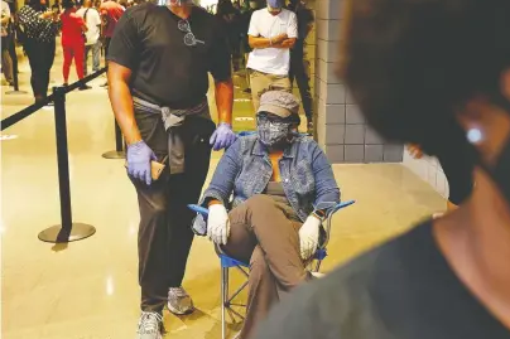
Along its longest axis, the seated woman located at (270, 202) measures 1.09 metres.
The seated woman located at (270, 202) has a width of 0.58 metres.
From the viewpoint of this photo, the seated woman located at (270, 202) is 4.23 metres away.
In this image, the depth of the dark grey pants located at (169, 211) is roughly 4.46 metres.
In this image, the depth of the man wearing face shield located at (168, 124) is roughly 4.28 metres.
